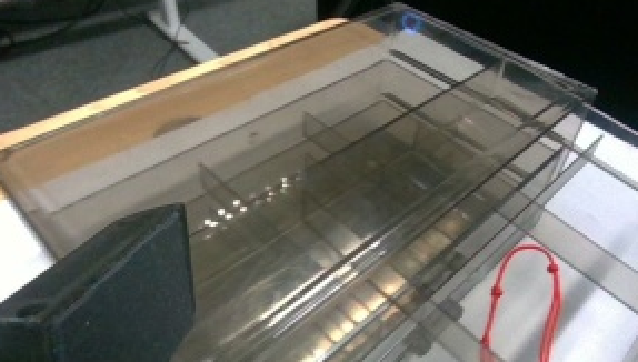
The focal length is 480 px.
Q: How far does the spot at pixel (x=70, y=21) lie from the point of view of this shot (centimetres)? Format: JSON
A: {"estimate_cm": 180.0}
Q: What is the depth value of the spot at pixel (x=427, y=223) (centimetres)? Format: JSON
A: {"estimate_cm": 16.5}
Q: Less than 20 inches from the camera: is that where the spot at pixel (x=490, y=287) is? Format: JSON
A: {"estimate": true}
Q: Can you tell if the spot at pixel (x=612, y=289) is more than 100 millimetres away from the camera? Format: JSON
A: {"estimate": true}
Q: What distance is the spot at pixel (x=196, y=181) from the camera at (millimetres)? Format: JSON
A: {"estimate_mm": 260}
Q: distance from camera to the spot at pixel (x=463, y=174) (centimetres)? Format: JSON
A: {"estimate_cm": 18.1}
